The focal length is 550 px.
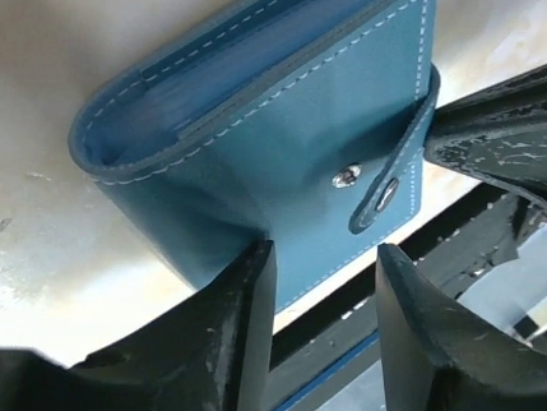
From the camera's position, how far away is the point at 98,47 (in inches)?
3.79

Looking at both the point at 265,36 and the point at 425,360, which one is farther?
the point at 265,36

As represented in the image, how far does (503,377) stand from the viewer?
0.06 meters

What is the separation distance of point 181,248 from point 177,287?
4.9 centimetres

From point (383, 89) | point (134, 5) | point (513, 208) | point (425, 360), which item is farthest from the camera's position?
point (513, 208)

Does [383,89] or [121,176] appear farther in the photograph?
[383,89]

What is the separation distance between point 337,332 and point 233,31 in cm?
22.3

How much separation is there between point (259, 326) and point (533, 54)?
0.15m

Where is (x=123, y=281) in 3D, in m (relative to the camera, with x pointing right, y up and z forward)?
(-0.040, -0.020, 0.151)

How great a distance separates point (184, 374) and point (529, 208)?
0.31 meters

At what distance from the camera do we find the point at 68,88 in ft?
0.32

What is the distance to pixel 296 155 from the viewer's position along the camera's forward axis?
0.12m

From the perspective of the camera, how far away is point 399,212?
173 millimetres

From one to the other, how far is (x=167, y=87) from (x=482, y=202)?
0.24 metres

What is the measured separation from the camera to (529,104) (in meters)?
0.12

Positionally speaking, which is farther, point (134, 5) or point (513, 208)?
point (513, 208)

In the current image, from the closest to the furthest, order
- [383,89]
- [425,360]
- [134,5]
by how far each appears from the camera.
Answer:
[425,360], [134,5], [383,89]

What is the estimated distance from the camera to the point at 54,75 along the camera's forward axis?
0.10 meters

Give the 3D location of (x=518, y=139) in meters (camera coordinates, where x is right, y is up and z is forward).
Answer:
(0.060, 0.016, 0.130)

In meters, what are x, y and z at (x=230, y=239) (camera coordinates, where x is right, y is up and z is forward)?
(-0.010, -0.008, 0.132)

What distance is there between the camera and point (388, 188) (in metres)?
0.15

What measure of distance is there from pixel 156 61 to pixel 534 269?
51.9 centimetres

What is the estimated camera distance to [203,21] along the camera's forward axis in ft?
0.34
